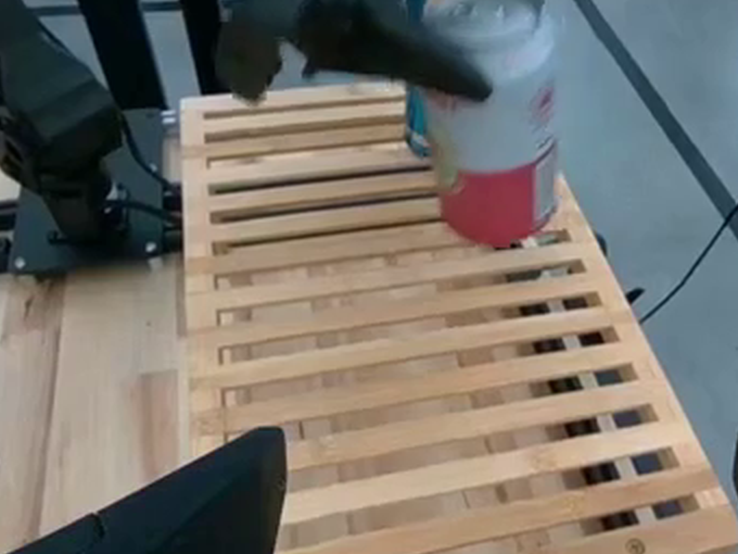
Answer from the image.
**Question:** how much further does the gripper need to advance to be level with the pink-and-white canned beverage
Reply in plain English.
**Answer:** It's 0.245 m.

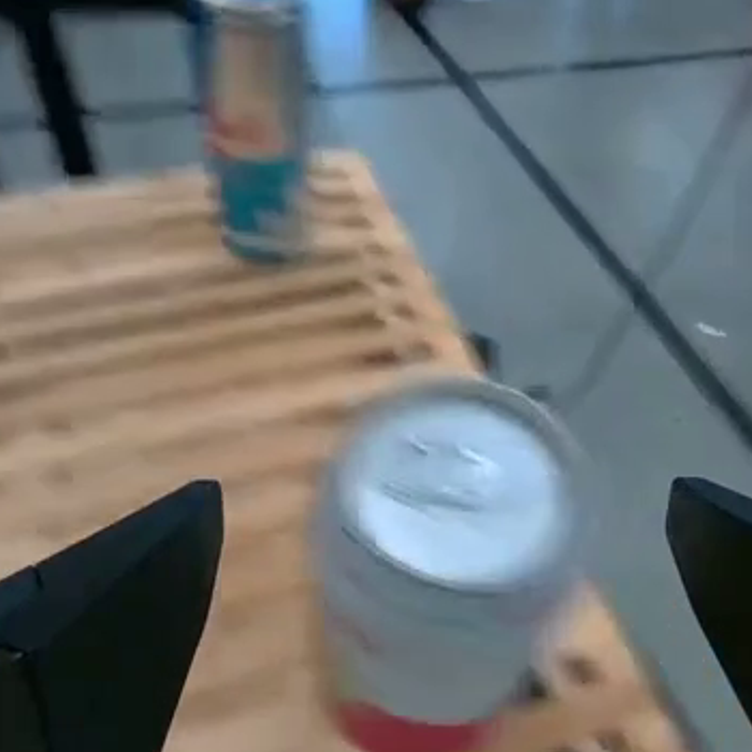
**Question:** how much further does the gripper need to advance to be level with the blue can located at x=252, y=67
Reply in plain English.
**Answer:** It's 0.235 m.

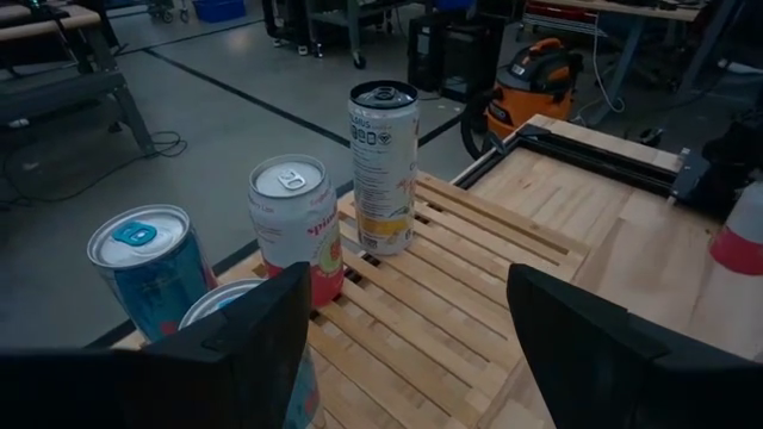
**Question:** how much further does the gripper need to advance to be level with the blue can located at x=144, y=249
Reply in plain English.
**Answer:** It's 0.089 m.

